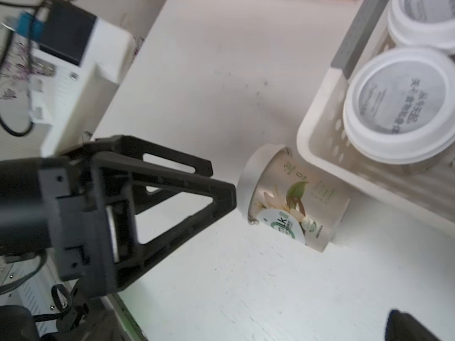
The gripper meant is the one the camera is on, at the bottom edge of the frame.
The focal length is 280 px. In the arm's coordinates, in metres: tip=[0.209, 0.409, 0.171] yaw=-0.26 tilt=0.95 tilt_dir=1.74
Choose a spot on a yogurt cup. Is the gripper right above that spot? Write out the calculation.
Yogurt cup: pixel (289, 196)
Where the gripper would land: (351, 304)
Error right in the image ≈ -0.020 m
Error up in the image ≈ 0.069 m
Image right, in the arm's axes = (cos(yaw), sin(yaw)) = (cos(-0.26), sin(-0.26)) = (0.966, -0.257)
Image up, in the arm's axes = (-sin(yaw), cos(yaw)) = (0.257, 0.966)
Move = error right × image right + error up × image up = -0.020 × (0.966, -0.257) + 0.069 × (0.257, 0.966) = (-0.002, 0.072) m
Goal = tip + move = (0.209, 0.409) + (-0.002, 0.072) = (0.207, 0.481) m
Distance to move = √((-0.002)² + 0.072²) = 0.072 m
Lined up (within 0.02 m)? 0.072 ≥ 0.02, so no
